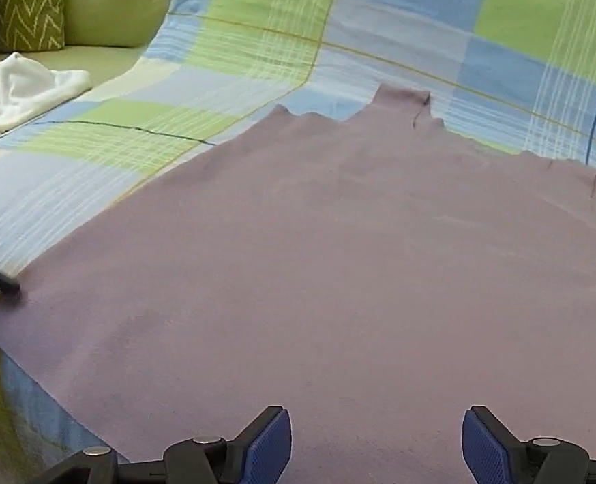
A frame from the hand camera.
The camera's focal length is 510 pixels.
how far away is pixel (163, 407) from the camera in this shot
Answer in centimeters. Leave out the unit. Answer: 22.0
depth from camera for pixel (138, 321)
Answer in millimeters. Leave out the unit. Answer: 259
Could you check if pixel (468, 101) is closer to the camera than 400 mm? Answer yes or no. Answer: No
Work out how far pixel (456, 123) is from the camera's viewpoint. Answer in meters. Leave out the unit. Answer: 0.568
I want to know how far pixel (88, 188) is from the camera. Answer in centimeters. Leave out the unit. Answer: 35.9
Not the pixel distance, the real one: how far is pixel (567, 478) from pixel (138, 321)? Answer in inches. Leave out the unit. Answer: 9.1
